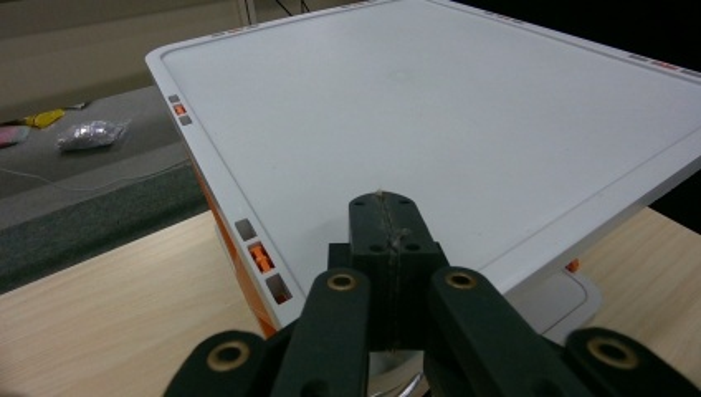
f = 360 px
Prompt: distance the surface at column 240, row 240 and the white top plate at column 430, row 124
Response: 10 centimetres.

Prompt: Distance, the surface at column 538, row 303 to the surface at column 667, row 113?
Response: 16 centimetres.

Prompt: What's the depth to the surface at column 420, row 138?
Response: 16 centimetres.

Prompt: The white top plate at column 430, row 124 vs the surface at column 33, row 45: is the first one nearer the camera?
Response: Yes.

Prompt: What's the spatial distance between the surface at column 668, row 73 and the surface at column 420, row 138?
Response: 15 centimetres.

Prompt: Estimate how far from the lens the surface at column 538, row 303 is.
Response: 27 centimetres.

Prompt: Which sits further from the lens, the surface at column 667, row 113 or the surface at column 240, row 240?
Response: The surface at column 667, row 113.

Prompt: Determine whether the surface at column 668, row 73 is positioned farther from the camera than the surface at column 232, row 234.
Response: Yes.

